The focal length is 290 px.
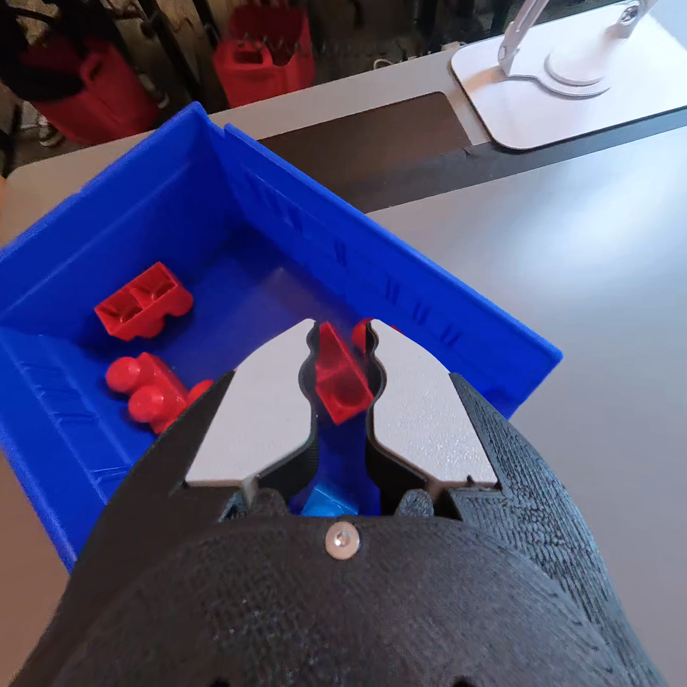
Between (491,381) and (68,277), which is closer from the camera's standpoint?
(491,381)

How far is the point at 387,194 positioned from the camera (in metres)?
0.291

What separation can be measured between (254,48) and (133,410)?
58.98 inches

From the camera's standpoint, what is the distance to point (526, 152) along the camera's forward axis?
29.0 centimetres

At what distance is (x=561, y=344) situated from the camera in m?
0.231

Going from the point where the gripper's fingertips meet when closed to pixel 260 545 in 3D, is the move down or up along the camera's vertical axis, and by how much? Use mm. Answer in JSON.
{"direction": "down", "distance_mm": 43}

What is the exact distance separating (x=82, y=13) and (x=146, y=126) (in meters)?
0.413

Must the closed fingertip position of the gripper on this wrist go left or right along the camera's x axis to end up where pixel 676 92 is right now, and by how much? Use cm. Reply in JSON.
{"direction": "right", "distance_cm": 33.4}

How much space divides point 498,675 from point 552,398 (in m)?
0.230

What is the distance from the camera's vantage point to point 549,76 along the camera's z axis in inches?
12.02

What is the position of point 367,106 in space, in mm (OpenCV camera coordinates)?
(28, -272, 330)

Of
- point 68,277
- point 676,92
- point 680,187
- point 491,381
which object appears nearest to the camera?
point 491,381

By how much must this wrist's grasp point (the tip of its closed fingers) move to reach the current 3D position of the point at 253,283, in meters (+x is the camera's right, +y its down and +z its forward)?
(-0.084, -0.048, 0.127)

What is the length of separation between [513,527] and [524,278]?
249mm

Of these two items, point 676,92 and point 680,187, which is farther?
point 676,92

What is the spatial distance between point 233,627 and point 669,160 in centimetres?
45.0

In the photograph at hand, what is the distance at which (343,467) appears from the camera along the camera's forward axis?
0.217m

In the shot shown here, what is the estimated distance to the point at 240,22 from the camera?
1.214m

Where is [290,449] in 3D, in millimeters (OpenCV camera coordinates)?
(-13, 26, 70)

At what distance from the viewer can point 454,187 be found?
11.26 inches

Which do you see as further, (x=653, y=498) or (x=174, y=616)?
(x=653, y=498)

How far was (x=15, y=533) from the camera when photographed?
22.6cm

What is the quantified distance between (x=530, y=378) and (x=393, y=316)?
0.096 metres

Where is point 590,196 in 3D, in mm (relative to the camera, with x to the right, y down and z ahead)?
(230, -137, 268)

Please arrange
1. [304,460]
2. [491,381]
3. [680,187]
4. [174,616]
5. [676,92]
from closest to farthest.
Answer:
1. [174,616]
2. [304,460]
3. [491,381]
4. [680,187]
5. [676,92]

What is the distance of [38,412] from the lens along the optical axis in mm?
166

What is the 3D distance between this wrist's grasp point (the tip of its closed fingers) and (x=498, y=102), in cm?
34.0
